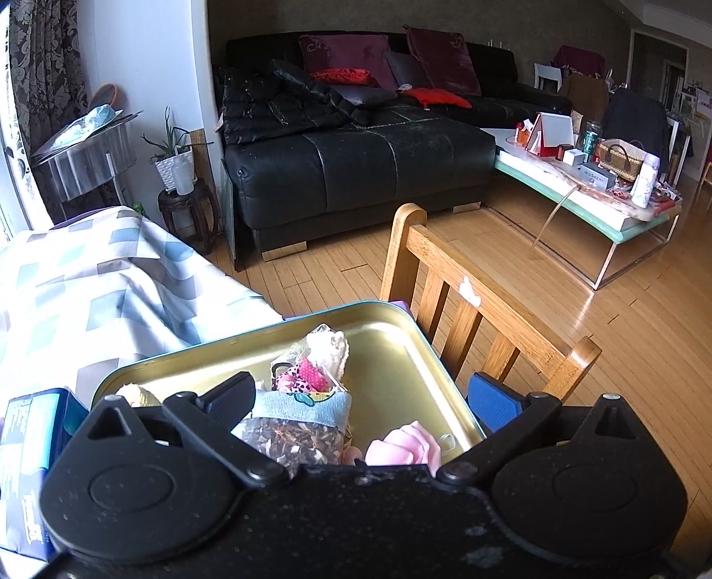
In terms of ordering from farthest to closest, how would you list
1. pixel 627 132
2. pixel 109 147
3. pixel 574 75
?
1. pixel 574 75
2. pixel 627 132
3. pixel 109 147

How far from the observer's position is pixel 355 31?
70.92 inches

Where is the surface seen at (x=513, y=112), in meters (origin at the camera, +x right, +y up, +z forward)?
(0.956, 1.173, 1.763)

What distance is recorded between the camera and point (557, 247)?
1.124 metres

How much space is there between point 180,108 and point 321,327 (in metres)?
1.100

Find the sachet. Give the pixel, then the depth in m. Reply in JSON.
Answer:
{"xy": [298, 437], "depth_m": 0.187}

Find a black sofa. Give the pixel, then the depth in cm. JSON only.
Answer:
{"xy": [356, 152], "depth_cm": 96.1}

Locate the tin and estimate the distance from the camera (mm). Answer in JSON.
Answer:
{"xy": [401, 356], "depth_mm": 282}

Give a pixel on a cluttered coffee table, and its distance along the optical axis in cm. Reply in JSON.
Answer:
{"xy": [590, 192], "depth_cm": 85.0}

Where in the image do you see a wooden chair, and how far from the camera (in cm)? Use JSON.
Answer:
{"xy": [467, 307], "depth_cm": 29.3}

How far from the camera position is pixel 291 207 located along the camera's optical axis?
0.961m

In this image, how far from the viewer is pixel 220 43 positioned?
60.19 inches

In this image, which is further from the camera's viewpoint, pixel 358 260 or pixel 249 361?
pixel 358 260

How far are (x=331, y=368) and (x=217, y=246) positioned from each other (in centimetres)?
110.4

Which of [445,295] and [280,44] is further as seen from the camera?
[280,44]

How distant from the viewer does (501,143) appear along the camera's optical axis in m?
1.233

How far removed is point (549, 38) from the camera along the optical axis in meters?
2.297

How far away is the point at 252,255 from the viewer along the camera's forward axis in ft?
3.583

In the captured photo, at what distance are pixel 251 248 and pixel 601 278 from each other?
3.884ft

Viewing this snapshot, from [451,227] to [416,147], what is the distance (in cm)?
34.7

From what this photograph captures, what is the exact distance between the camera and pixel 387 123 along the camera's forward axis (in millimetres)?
1179

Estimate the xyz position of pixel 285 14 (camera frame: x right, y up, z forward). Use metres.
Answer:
(-0.529, 1.861, 1.585)
